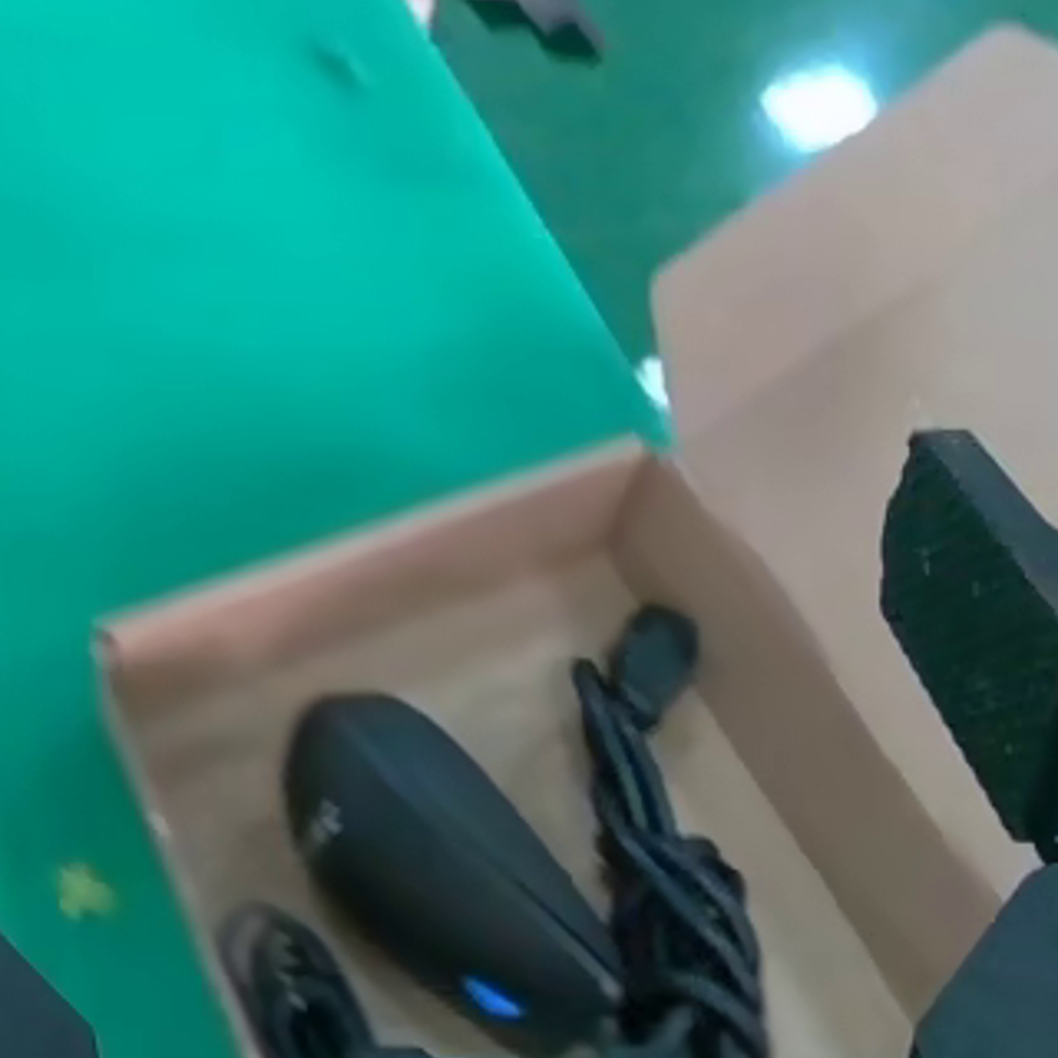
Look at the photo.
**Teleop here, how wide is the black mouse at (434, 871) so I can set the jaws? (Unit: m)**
The black mouse at (434, 871): about 0.05 meters.

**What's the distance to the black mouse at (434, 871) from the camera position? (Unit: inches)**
It's about 14 inches away.

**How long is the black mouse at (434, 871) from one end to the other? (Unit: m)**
I make the black mouse at (434, 871) about 0.10 meters.

